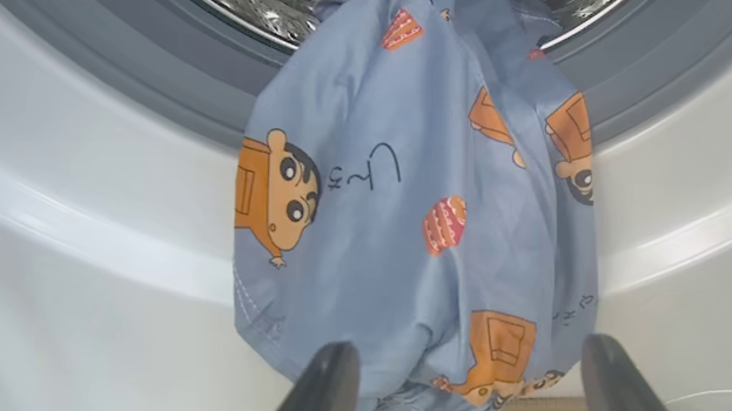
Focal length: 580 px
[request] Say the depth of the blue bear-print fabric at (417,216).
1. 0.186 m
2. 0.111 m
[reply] 1. 0.186 m
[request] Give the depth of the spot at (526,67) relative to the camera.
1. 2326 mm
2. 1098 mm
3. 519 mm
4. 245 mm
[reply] 4. 245 mm
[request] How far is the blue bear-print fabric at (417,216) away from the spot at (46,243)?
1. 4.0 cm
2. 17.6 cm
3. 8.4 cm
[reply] 2. 17.6 cm
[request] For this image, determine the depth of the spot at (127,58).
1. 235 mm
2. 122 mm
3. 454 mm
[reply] 1. 235 mm
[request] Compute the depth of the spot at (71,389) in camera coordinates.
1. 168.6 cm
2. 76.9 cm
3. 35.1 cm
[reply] 3. 35.1 cm
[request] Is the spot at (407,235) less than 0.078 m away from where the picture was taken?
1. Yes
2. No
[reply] 2. No
